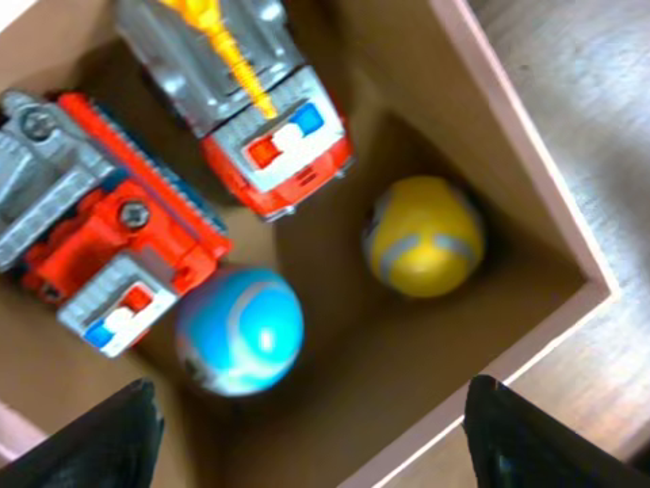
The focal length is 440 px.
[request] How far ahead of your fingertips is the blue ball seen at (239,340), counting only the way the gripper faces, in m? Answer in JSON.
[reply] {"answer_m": 0.080}
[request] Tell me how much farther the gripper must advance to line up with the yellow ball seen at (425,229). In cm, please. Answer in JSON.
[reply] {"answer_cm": 10.0}
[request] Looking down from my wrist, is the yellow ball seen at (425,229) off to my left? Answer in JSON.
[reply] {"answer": false}
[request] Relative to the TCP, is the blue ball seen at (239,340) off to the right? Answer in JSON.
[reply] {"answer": false}
